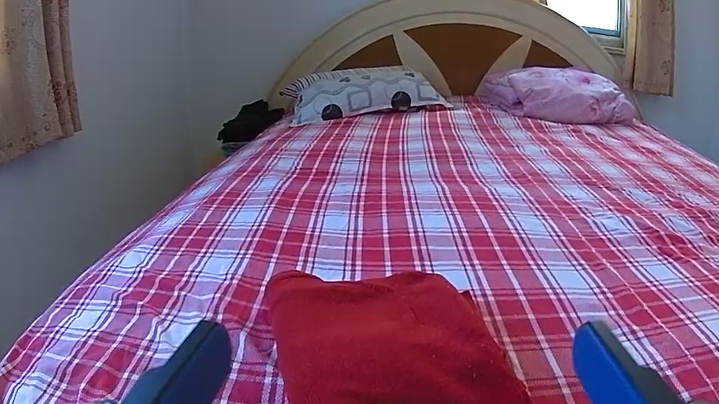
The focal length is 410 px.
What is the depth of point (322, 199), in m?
0.781
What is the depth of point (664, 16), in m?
1.630
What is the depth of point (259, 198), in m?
0.780
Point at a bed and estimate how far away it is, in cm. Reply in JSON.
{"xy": [546, 219], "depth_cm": 69.1}
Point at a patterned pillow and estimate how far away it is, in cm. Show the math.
Pixel: (364, 92)
Edges: (293, 100), (430, 84)
Span in pixels = √((430 - 293)² + (100 - 84)²) = 138 px
Actual span ≈ 53.4 cm
Distance = focal length × actual span / span in pixels = 410 × 53.4 / 138 = 158.7 cm
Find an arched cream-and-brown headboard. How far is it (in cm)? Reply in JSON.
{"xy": [452, 31], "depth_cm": 180.8}
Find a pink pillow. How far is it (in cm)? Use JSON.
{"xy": [566, 95], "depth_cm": 146.3}
